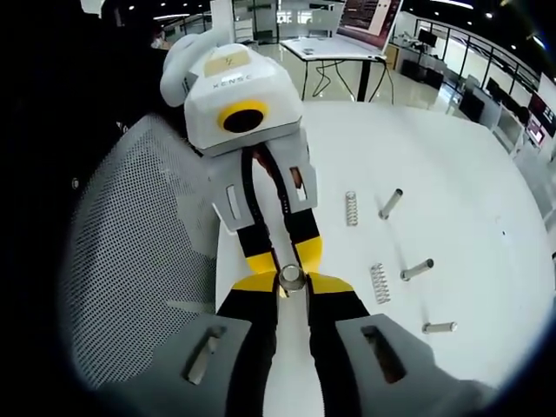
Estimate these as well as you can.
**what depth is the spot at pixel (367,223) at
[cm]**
25 cm

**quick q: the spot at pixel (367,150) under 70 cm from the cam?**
Yes

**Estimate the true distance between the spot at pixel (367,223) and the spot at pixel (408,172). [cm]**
17 cm

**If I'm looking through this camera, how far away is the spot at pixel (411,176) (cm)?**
30 cm

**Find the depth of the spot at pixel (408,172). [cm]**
31 cm

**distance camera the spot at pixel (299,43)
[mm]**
461 mm

